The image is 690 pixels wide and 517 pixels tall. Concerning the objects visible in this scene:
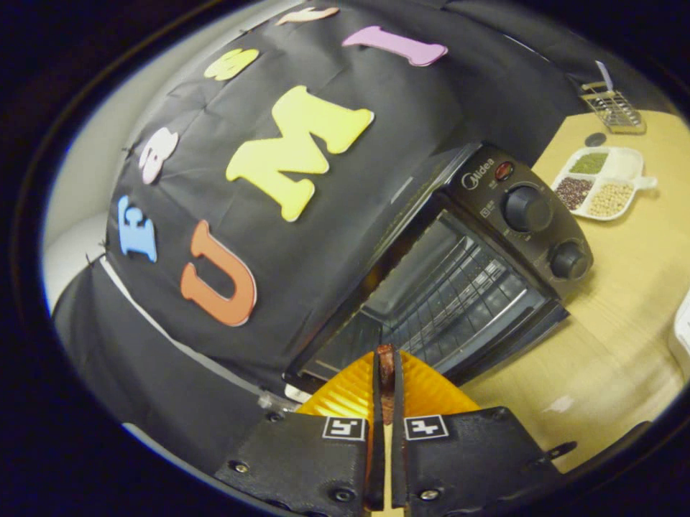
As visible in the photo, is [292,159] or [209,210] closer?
[292,159]

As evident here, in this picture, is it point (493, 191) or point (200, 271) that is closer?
point (493, 191)

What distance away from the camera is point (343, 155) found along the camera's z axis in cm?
48.7

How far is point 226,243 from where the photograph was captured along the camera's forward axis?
23.46 inches

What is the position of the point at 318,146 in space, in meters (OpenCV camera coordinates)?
(-0.077, -0.304, 0.493)

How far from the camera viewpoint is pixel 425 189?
0.502 ft

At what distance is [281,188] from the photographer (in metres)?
0.54

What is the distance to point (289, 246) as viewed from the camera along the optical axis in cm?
56.9

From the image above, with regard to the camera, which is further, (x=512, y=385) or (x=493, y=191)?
(x=512, y=385)

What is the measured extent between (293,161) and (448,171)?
474 millimetres

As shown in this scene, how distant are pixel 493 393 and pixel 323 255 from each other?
475mm

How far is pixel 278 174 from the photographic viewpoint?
528 mm

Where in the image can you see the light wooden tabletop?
[612,316]

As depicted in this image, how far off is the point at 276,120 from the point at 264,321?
64.3 centimetres

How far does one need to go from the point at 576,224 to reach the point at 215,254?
29.89 inches

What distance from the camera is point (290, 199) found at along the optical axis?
0.54m

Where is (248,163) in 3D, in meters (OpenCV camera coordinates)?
(-0.274, -0.289, 0.535)

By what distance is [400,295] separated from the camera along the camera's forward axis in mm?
413
